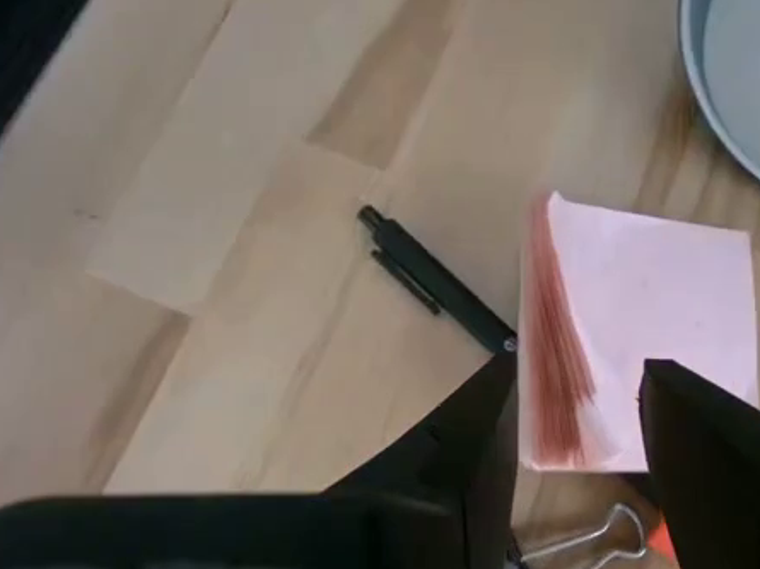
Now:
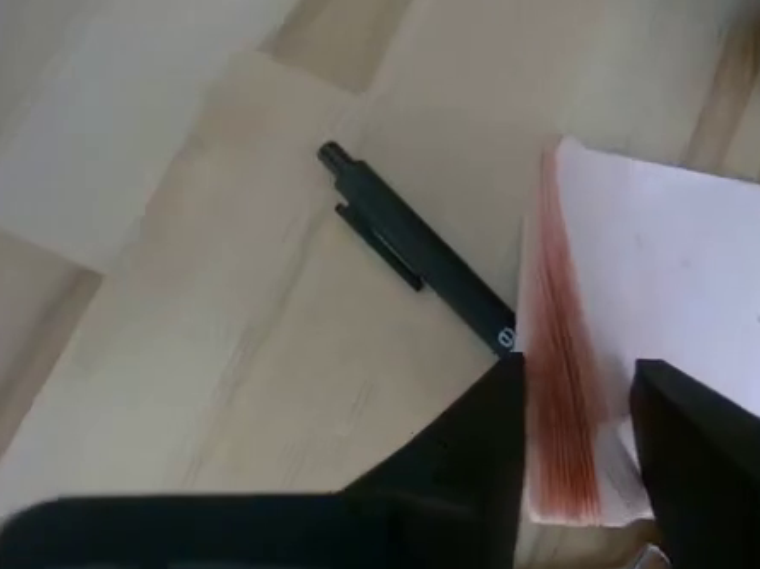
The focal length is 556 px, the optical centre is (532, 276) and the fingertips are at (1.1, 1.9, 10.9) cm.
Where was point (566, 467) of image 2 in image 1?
[556, 426]
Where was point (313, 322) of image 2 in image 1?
[356, 342]
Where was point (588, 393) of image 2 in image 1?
[572, 374]
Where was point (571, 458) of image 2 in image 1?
[560, 420]
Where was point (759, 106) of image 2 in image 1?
[688, 167]
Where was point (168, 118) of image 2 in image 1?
[237, 194]
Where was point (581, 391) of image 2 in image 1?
[566, 373]
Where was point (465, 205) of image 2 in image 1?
[470, 248]
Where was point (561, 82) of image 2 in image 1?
[538, 150]
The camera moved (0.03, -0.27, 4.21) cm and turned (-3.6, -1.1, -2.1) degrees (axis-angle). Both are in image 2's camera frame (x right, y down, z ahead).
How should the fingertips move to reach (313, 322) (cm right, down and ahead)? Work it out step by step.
Same point in image 1: (356, 342)
Lens distortion: small
With the camera's turn undone = (356, 342) rotated by (3.6, 1.1, 2.1) degrees = (367, 300)
Disparity in x = 367 - 313 = 54 px
Pixels from centre = 367 - 532 = -165 px
Depth = (focal length * move right - pixels from centre * move ahead) / disparity = (556 * 0.03 - (-165) * 4.21) / 54 = (16.68 - (-694.65)) / 54 = 711.33 / 54 = 13.2 cm
Right of the camera = (x - centre x) * depth / focal length = (313 - 532) * 13.2 / 556 = -5.2 cm
Down from the camera = (y - centre y) * depth / focal length = (322 - 276) * 13.2 / 556 = 1.1 cm
Offset = (right, down, depth) - fingertips = (-5.2, 1.1, 13.2) - (1.1, 1.9, 10.9) = (-6.3, -0.8, 2.3) cm
If I closed now, would that point be between the fingertips? no
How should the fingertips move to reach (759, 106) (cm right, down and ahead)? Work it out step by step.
Same point in image 1: (688, 167)
Lens distortion: small
With the camera's turn undone = (688, 167) rotated by (3.6, 1.1, 2.1) degrees = (707, 136)
Disparity in x = 707 - 759 = -52 px
Pixels from centre = 707 - 532 = 175 px
Depth = (focal length * move right - pixels from centre * move ahead) / disparity = (556 * 0.03 - 175 * 4.21) / (-52) = (16.68 - 736.75) / (-52) = -720.07 / (-52) = 13.8 cm
Right of the camera = (x - centre x) * depth / focal length = (759 - 532) * 13.8 / 556 = 5.6 cm
Down from the camera = (y - centre y) * depth / focal length = (106 - 276) * 13.8 / 556 = -4.2 cm
Offset = (right, down, depth) - fingertips = (5.6, -4.2, 13.8) - (1.1, 1.9, 10.9) = (4.5, -6.1, 2.9) cm
If I closed now, would that point be between the fingertips? no
